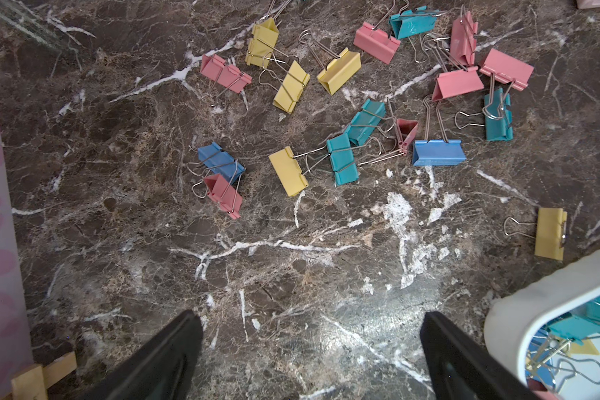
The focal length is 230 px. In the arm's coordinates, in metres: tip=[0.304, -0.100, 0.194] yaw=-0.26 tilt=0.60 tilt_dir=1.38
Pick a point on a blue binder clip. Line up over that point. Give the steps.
Blue binder clip: at (214, 156)
Going straight down, the gripper lands at: (318, 257)
Offset right in the picture ≈ -0.121 m
Offset up in the picture ≈ 0.111 m
Picture right, in the arm's axes = (cos(yaw), sin(yaw)) = (cos(-0.26), sin(-0.26)) = (0.966, -0.257)
Picture up, in the arm's axes = (-sin(yaw), cos(yaw)) = (0.257, 0.966)
Move = offset right × picture right + offset up × picture up = -0.121 × (0.966, -0.257) + 0.111 × (0.257, 0.966) = (-0.088, 0.138) m
Goal = tip + move = (0.304, -0.100) + (-0.088, 0.138) = (0.216, 0.038) m
Distance to move = √((-0.088)² + 0.138²) = 0.164 m
Lined up to begin with (within 0.02 m)? 0.164 ≥ 0.02, so no
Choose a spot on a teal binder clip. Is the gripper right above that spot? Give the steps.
Teal binder clip: at (409, 23)
Going straight down, the gripper lands at: (318, 257)
Offset right in the picture ≈ 0.109 m
Offset up in the picture ≈ 0.252 m
Picture right, in the arm's axes = (cos(yaw), sin(yaw)) = (cos(-0.26), sin(-0.26)) = (0.966, -0.257)
Picture up, in the arm's axes = (-sin(yaw), cos(yaw)) = (0.257, 0.966)
Move = offset right × picture right + offset up × picture up = 0.109 × (0.966, -0.257) + 0.252 × (0.257, 0.966) = (0.170, 0.215) m
Goal = tip + move = (0.304, -0.100) + (0.170, 0.215) = (0.474, 0.115) m
Distance to move = √(0.170² + 0.215²) = 0.274 m
Lined up (within 0.02 m)? 0.274 ≥ 0.02, so no
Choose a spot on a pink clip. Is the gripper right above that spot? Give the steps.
Pink clip: at (509, 69)
Going straight down, the gripper lands at: (318, 257)
Offset right in the picture ≈ 0.218 m
Offset up in the picture ≈ 0.197 m
Picture right, in the arm's axes = (cos(yaw), sin(yaw)) = (cos(-0.26), sin(-0.26)) = (0.966, -0.257)
Picture up, in the arm's axes = (-sin(yaw), cos(yaw)) = (0.257, 0.966)
Move = offset right × picture right + offset up × picture up = 0.218 × (0.966, -0.257) + 0.197 × (0.257, 0.966) = (0.261, 0.134) m
Goal = tip + move = (0.304, -0.100) + (0.261, 0.134) = (0.565, 0.034) m
Distance to move = √(0.261² + 0.134²) = 0.293 m
Lined up (within 0.02 m)? 0.293 ≥ 0.02, so no
